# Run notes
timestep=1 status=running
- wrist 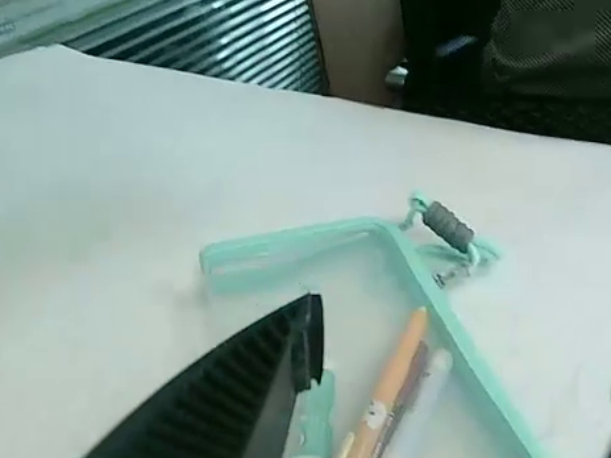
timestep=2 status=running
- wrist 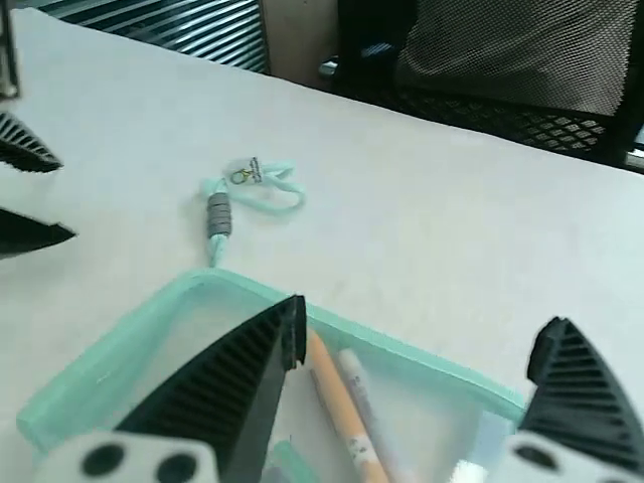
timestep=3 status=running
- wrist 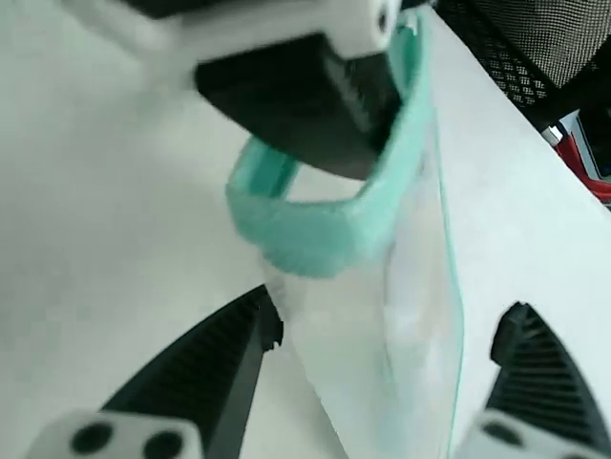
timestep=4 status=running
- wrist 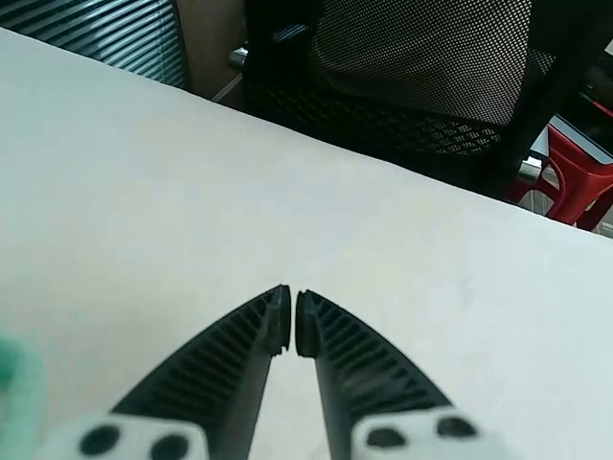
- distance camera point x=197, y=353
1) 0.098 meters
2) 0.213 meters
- 1
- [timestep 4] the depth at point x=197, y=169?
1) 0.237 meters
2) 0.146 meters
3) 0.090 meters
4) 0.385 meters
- 4
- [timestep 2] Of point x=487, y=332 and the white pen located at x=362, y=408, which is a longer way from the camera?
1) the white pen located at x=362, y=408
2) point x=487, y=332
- 2
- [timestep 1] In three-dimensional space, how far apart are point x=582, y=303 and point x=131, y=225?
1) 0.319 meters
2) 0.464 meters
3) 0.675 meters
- 1
